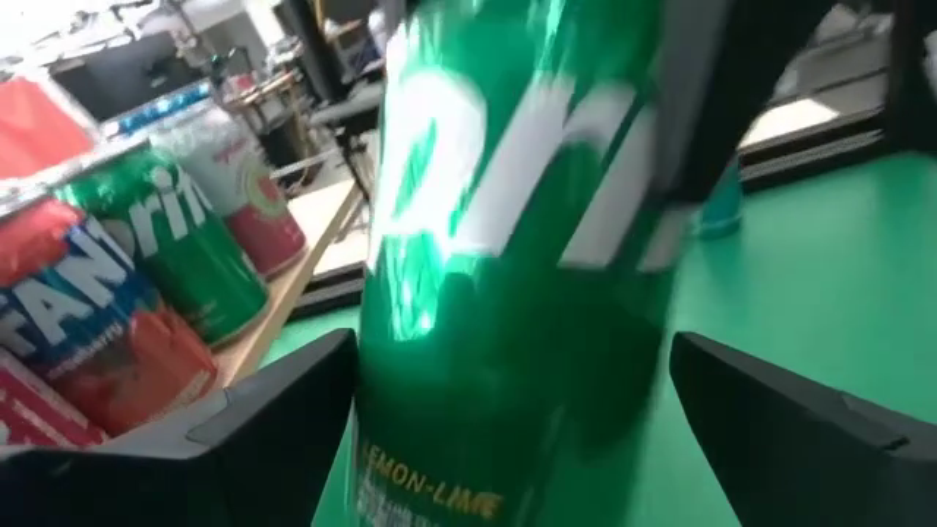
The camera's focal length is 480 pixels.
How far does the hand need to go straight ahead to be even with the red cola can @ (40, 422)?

4.5 cm

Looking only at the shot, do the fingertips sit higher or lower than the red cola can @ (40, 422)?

Higher

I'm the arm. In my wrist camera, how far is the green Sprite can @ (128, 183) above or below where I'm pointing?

Up 1.5 cm

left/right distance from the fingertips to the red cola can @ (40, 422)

Left 16.9 cm

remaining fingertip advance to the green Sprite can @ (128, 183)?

13.9 cm

